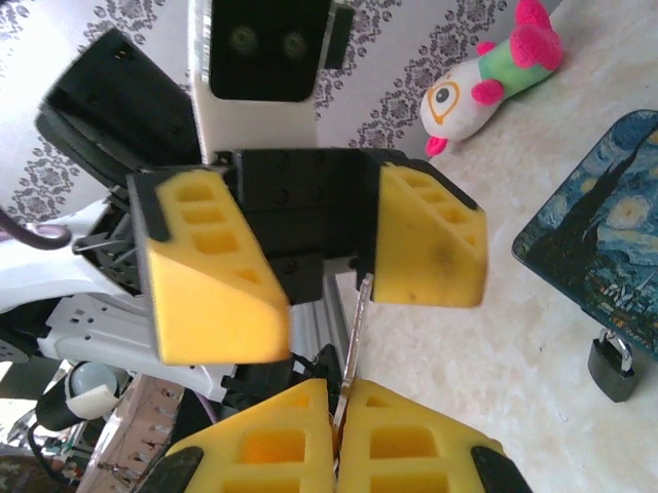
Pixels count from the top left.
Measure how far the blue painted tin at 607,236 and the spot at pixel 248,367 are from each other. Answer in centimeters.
about 35.7 centimeters
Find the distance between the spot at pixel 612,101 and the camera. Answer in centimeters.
about 39.3 centimeters
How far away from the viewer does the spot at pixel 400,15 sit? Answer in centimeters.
about 60.0 centimeters
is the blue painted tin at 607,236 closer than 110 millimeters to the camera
no
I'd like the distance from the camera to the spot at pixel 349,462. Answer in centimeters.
about 6.0 centimeters
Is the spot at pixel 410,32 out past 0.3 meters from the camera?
yes
